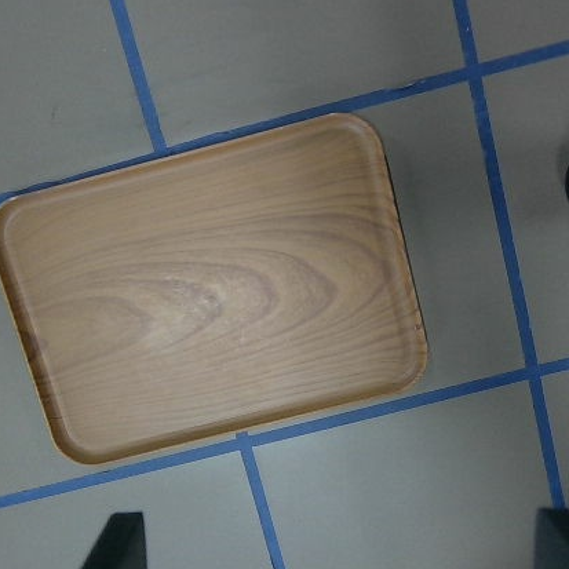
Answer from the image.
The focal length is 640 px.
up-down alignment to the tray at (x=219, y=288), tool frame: 0.028 meters up.
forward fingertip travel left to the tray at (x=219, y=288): 0.344 meters.
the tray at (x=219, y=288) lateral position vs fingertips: 0.065 meters to the left.
